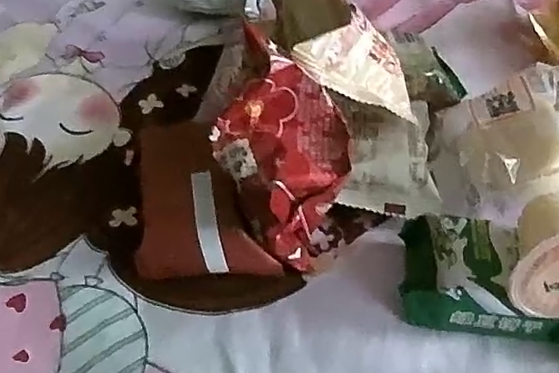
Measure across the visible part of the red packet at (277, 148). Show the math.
Physical size ~ 5.3 cm
Endpoints: (212, 129), (349, 170)
Size in the image = sqrt((349 - 212)**2 + (170 - 129)**2) = 143 px
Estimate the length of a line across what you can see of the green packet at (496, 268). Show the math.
Physical size ~ 4.4 cm
Endpoints: (484, 334), (504, 228)
Size in the image = sqrt((504 - 484)**2 + (334 - 228)**2) = 108 px
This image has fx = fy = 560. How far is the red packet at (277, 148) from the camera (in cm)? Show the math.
Distance = focal length * physical size / size in the image = 560 * 5.3 / 143 = 20.8 cm
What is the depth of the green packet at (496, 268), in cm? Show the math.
Distance = focal length * physical size / size in the image = 560 * 4.4 / 108 = 22.8 cm
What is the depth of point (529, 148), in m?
0.220
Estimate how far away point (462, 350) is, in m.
0.213
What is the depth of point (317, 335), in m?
0.216
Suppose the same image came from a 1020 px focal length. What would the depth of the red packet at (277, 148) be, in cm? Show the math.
Distance = focal length * physical size / size in the image = 1020 * 5.3 / 143 = 37.8 cm
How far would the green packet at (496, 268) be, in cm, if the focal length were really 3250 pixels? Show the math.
Distance = focal length * physical size / size in the image = 3250 * 4.4 / 108 = 132.4 cm
